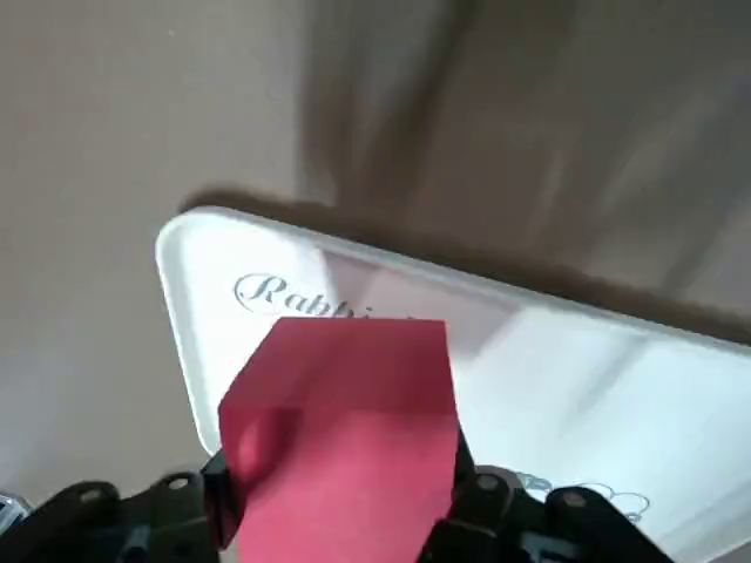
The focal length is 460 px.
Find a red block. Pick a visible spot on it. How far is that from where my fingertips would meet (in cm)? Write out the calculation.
Where the fingertips would meet: at (353, 435), depth ≈ 15.6 cm
Red block: at (345, 427), depth ≈ 11.3 cm
Ahead = object depth − fingertip depth = 11.3 − 15.6 = -4.3 cm
Right of the fingertips ≈ 0.0 cm
Down from the fingertips ≈ -1.6 cm
Distance = √(ahead² + right² + down²) = √((-4.3)² + 0.0² + (-1.6)²) = 4.6 cm
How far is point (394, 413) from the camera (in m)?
0.111
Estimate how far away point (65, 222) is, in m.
0.208
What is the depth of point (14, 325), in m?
0.277
